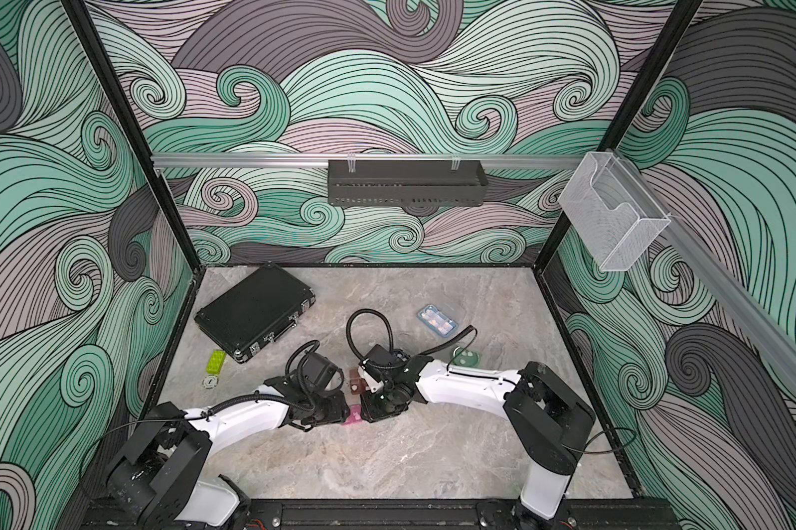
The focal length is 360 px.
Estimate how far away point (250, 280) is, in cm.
112.3
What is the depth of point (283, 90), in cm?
85.6
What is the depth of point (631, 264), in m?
0.82
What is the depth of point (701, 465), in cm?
70.9
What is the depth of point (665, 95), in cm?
78.7
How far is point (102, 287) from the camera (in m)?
0.82
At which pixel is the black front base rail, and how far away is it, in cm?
(599, 520), 76.4 cm
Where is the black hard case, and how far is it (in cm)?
(244, 318), 102.3 cm
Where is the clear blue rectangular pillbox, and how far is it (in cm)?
(441, 323), 107.9 cm
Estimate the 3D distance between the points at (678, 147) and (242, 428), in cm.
101.1
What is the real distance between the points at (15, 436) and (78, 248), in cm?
36.0
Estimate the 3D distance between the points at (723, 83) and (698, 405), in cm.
61.3
